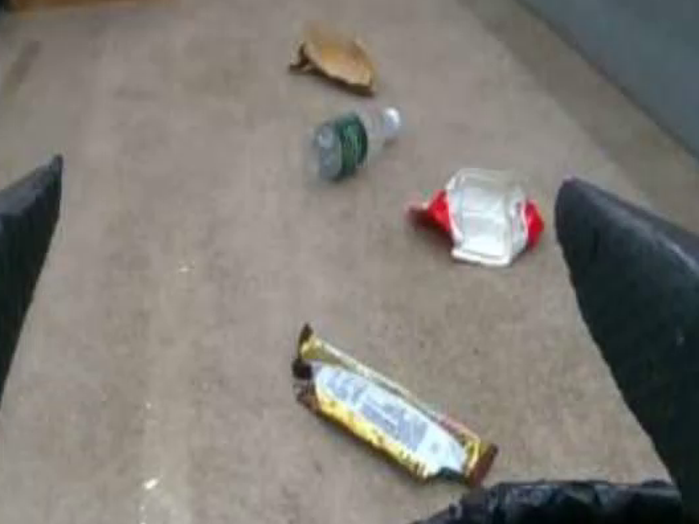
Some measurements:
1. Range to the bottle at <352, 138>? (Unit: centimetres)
90.7 centimetres
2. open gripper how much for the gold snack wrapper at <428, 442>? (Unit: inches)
2.2 inches
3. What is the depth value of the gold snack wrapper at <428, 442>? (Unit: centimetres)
56.5 centimetres
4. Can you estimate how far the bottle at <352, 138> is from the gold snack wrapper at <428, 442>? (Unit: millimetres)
409 millimetres
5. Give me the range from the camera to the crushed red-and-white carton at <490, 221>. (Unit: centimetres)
77.6 centimetres
